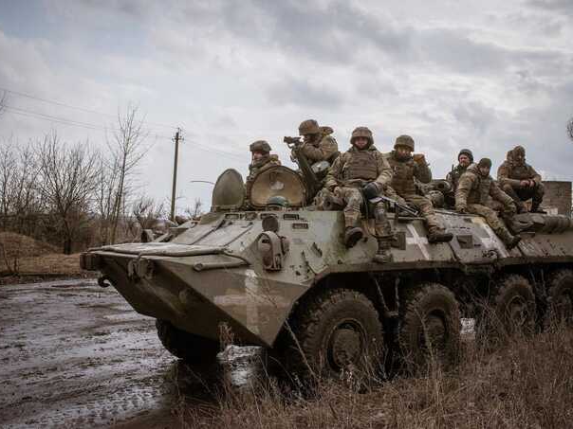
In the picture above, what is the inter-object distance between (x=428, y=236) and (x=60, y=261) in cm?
1357

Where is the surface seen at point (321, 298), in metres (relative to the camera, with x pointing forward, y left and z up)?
(5.66, -0.31, -0.77)

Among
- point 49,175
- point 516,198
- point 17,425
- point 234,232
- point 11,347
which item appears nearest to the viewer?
point 17,425

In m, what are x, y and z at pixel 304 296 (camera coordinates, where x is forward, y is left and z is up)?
(5.70, -0.16, -0.76)

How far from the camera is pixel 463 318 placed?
25.0 feet

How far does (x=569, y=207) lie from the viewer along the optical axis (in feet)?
111

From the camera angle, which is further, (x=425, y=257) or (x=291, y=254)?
(x=425, y=257)

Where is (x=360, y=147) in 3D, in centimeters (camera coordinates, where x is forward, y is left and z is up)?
(687, -81, 74)

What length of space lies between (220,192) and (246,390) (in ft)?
7.25

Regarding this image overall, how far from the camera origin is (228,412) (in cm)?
450

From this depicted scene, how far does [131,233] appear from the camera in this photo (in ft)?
73.3

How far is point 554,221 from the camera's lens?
28.9 feet

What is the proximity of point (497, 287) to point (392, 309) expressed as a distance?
1859 millimetres

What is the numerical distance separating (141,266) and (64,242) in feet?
57.0

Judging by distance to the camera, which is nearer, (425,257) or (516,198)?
(425,257)

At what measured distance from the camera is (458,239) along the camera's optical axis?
718 centimetres

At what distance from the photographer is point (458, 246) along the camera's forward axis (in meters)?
7.11

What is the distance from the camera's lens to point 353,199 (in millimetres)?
6034

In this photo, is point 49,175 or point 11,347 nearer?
point 11,347

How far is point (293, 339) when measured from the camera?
541 centimetres

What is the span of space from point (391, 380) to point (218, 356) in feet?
7.52

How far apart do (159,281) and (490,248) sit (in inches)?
169

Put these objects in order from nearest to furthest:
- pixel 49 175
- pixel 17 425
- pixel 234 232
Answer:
pixel 17 425 → pixel 234 232 → pixel 49 175
